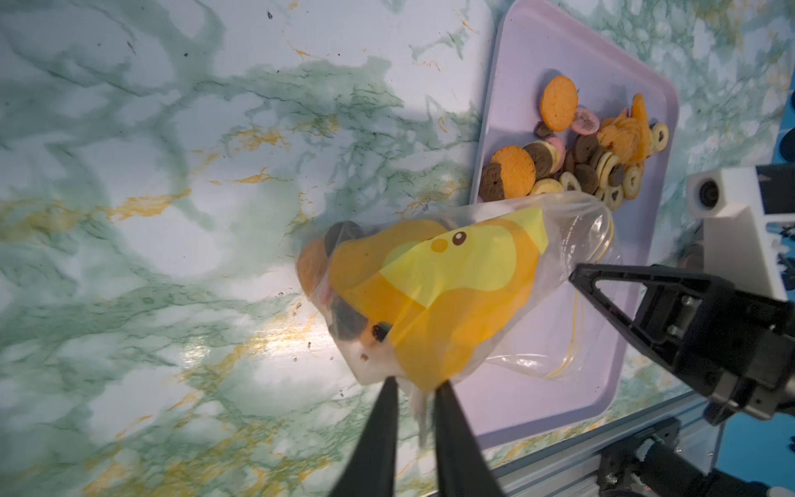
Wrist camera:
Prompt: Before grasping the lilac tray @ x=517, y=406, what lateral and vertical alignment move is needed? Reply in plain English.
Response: Roughly 11.8cm to the right and 21.0cm down.

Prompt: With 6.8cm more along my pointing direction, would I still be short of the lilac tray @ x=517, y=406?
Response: yes

